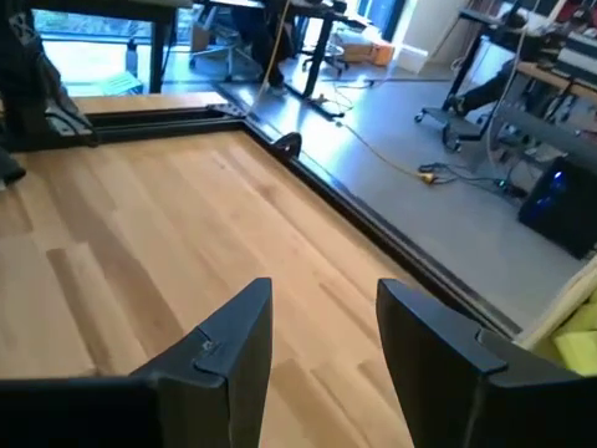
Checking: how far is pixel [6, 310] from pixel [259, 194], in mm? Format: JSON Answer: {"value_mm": 369}
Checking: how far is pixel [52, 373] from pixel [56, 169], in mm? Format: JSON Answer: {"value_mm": 333}
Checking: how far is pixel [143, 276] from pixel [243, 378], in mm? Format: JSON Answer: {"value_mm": 425}
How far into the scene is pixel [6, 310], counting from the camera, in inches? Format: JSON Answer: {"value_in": 15.0}
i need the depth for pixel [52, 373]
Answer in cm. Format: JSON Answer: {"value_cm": 34.6}
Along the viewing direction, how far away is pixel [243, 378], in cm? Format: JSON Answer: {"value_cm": 6.7}
